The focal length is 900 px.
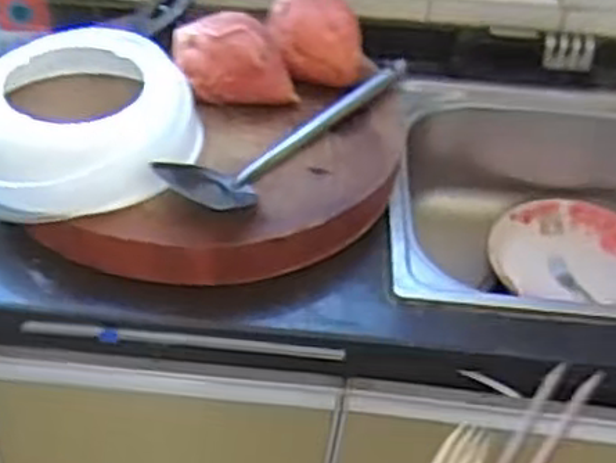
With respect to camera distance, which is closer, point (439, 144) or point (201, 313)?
point (201, 313)

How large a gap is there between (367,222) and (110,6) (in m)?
0.440

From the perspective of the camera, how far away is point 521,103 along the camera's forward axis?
3.647ft

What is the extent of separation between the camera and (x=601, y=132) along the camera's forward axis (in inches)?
42.97

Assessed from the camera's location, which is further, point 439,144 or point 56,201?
point 439,144

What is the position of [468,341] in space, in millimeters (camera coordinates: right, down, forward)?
(143, 101, 828)

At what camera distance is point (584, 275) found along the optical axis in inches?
45.63

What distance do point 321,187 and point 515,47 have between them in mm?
371

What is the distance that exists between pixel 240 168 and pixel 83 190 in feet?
0.512

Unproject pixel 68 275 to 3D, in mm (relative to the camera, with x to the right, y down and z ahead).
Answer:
(-224, 40, 822)

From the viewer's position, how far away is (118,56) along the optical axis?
2.924ft

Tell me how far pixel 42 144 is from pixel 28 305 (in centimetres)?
14.9

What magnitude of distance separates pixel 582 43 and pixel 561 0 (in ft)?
0.207

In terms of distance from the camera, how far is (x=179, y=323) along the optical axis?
0.836 m

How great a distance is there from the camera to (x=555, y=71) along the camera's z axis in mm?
1099

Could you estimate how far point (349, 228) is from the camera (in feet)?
2.802

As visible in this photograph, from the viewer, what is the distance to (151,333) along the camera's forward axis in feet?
2.739

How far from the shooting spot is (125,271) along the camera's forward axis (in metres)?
0.811

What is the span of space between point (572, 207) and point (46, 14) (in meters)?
0.684

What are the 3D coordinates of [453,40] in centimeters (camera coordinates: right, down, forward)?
(16.3, -21.6, 109.9)
